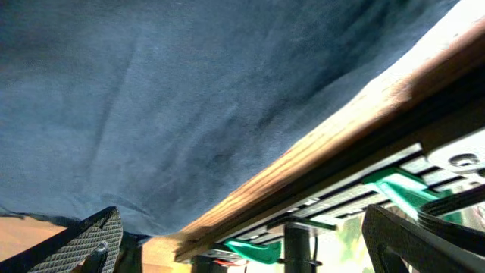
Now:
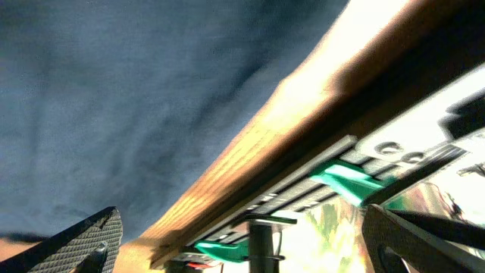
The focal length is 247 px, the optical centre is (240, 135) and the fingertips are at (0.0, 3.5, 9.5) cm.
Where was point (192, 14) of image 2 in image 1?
[279, 16]
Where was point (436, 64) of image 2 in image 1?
out of view
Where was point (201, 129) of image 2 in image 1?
[268, 130]
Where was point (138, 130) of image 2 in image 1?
[199, 127]
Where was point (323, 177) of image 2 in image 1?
[379, 185]
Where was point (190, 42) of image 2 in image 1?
[272, 43]
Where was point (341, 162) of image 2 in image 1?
[400, 171]
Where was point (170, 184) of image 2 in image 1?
[223, 182]
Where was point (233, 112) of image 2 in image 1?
[307, 115]
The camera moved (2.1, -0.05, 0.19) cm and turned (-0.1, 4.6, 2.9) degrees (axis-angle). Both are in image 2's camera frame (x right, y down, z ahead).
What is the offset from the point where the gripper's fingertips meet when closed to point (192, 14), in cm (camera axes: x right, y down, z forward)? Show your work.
In image 1: (279, 16)
Lens distortion: small
With the camera's turn undone = (279, 16) rotated by (0.1, -4.6, -2.9) degrees = (253, 15)
Disparity in x = 253 − 192 = 61 px
Pixels from centre = 253 − 240 = 13 px
Depth = (focal length × move right − pixels from centre × move ahead) / disparity = (247 × 2.1 − 13 × 0.19) / 61 = (518.7 − 2.47) / 61 = 516.23 / 61 = 8.5 cm
Right of the camera = (x − centre x) × depth / focal length = (192 − 240) × 8.5 / 247 = -1.7 cm
Down from the camera = (y − centre y) × depth / focal length = (14 − 135) × 8.5 / 247 = -4.2 cm
Offset = (right, down, depth) − fingertips = (-1.7, -4.2, 8.5) − (0.0, 3.5, 9.5) = (-1.7, -7.7, -1.0) cm
Would the fingertips close on that exact spot? no
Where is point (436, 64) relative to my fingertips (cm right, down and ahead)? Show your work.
In image 1: out of view, so can't triangulate
Depth by eye ≈ 9.0 cm
Right of the camera = (x − centre x) × depth / focal length = (436 − 240) × 9.0 / 247 = 7.1 cm
Down from the camera = (y − centre y) × depth / focal length = (64 − 135) × 9.0 / 247 = -2.6 cm
Offset = (right, down, depth) − fingertips = (7.1, -2.6, 9.0) − (0.0, 3.5, 9.5) = (7.1, -6.1, -0.5) cm
Would the fingertips close on that exact spot? no
